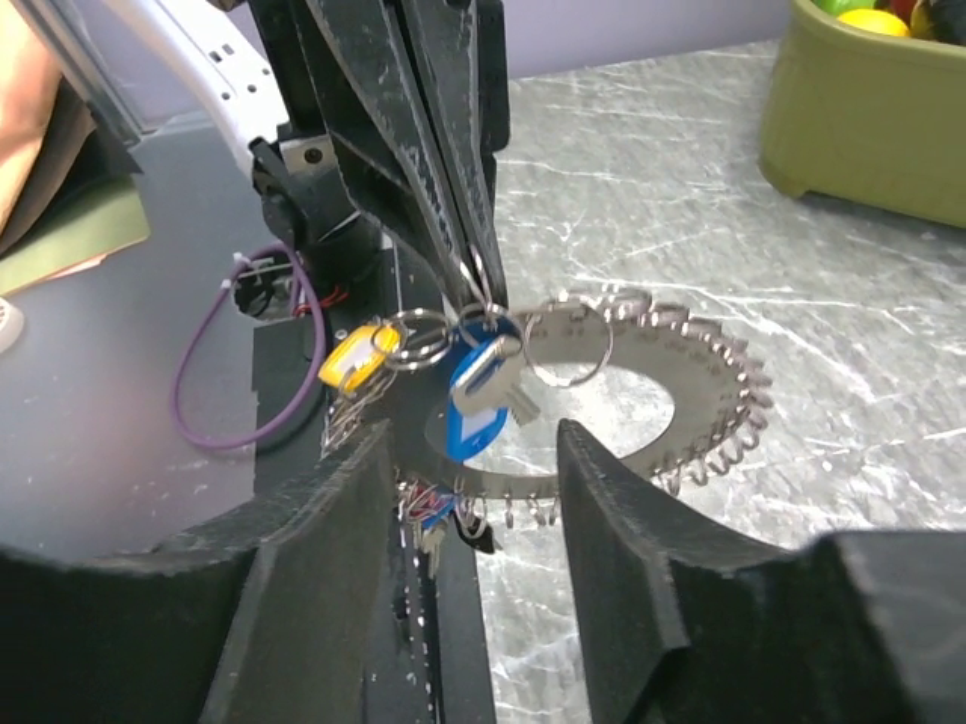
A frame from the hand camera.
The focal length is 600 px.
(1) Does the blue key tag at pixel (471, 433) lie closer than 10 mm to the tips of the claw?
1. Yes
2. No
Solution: 2
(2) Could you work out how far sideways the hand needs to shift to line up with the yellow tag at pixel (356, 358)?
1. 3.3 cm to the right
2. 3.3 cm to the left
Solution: 2
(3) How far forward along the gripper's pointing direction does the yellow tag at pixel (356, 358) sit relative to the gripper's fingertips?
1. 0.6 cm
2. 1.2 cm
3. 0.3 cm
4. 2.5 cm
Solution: 4
